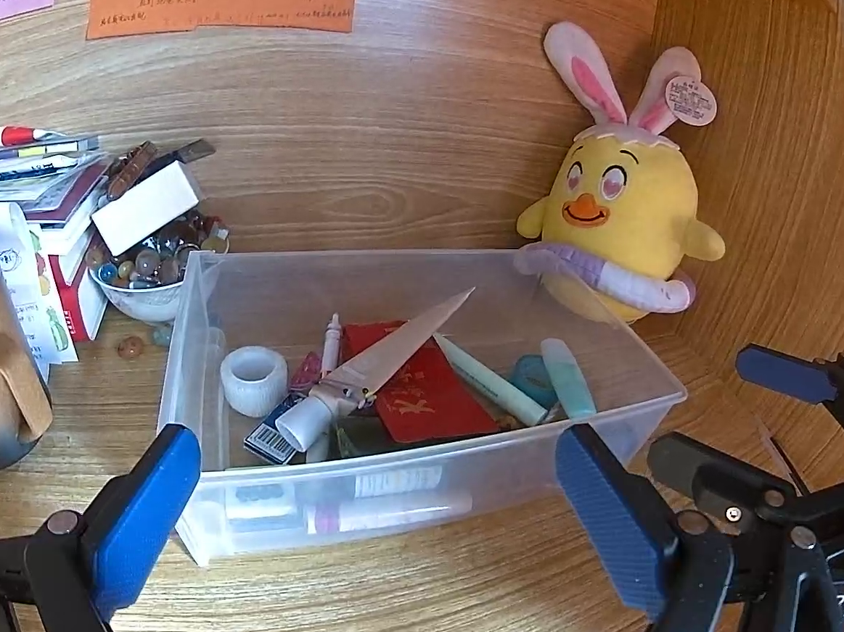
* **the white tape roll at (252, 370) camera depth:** 26 cm
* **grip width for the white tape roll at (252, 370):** 4 cm
